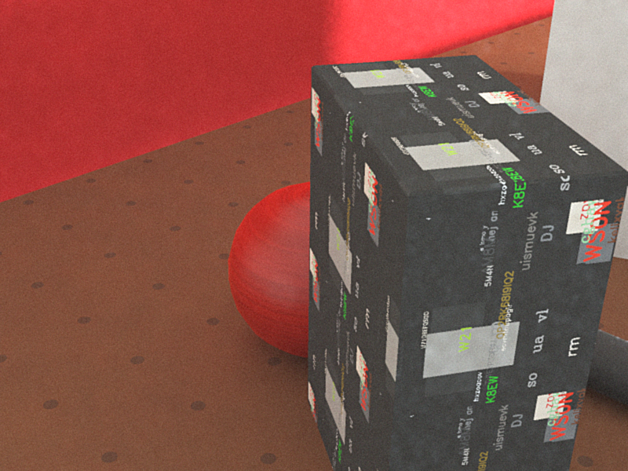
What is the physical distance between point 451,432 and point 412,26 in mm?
651

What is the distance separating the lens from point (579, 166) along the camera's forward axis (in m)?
0.23

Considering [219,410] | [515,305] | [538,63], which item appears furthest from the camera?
[538,63]

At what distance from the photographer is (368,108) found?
0.26m

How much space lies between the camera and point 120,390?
1.235ft

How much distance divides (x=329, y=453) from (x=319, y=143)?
0.12 meters

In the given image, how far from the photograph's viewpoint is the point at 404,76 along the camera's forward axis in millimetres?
290

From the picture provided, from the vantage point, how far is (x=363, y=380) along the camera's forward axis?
0.905ft

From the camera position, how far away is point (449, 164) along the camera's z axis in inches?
9.03

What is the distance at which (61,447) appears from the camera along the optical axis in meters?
0.34

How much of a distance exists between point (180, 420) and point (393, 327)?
0.15 m

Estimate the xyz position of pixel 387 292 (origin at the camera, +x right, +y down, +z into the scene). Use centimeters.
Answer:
(2.0, 1.6, 24.1)

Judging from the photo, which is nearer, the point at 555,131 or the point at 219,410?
the point at 555,131

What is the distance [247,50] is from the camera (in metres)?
0.71

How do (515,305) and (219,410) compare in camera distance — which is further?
(219,410)

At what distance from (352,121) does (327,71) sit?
0.04 metres

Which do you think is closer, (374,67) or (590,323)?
(590,323)

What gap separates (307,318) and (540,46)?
550mm

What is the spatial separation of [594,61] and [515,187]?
0.24 metres

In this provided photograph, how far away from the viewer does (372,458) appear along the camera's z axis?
27.6cm

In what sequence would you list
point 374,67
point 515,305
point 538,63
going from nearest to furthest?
point 515,305, point 374,67, point 538,63

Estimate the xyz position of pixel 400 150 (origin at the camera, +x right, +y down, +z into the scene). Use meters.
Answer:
(0.023, -0.023, 0.237)

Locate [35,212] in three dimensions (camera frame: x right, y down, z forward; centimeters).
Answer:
(-16.4, -1.4, 51.8)
